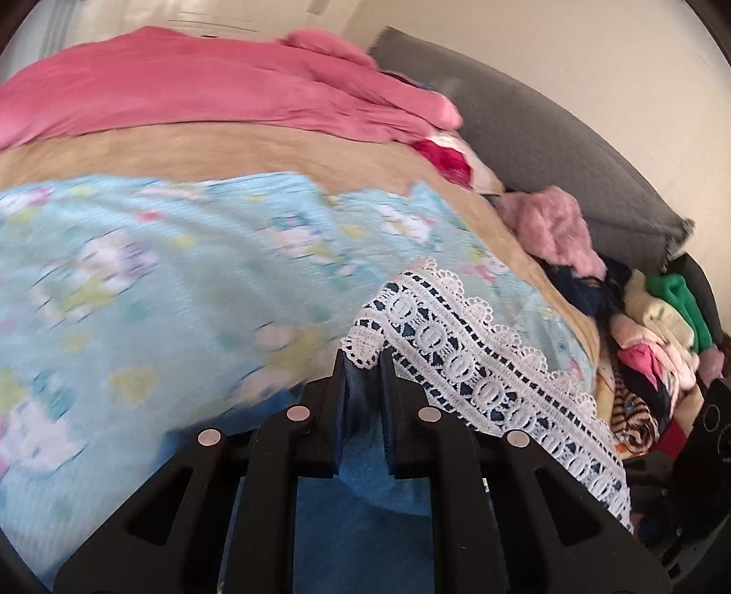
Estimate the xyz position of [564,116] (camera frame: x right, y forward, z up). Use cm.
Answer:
(94.9, 91.5, 84.8)

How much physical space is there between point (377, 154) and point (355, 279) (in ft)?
1.834

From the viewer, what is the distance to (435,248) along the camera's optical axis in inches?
17.75

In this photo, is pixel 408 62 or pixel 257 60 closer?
pixel 257 60

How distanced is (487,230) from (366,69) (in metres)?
0.721

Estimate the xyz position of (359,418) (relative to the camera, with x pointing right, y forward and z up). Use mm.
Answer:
(-2, 105, -48)

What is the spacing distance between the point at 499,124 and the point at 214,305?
1430 millimetres

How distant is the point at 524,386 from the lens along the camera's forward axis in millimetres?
111

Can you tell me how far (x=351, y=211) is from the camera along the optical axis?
1.313 feet

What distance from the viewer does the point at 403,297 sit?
128 mm

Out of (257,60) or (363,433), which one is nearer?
(363,433)

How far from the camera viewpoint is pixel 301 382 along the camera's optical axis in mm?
204

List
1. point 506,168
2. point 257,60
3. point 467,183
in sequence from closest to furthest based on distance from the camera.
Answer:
point 257,60 < point 467,183 < point 506,168

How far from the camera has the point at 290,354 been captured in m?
0.217

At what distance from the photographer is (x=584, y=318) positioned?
648 millimetres

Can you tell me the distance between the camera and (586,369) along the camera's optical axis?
43.6 centimetres

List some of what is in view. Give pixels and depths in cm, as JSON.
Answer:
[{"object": "grey cushion", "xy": [540, 132], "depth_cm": 98.3}, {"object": "pink blanket", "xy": [199, 90], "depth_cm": 38.0}, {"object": "light blue bedsheet", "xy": [152, 296], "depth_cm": 18.4}, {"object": "tan blanket", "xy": [199, 151], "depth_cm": 34.8}]

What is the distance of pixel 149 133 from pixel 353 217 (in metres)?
0.388
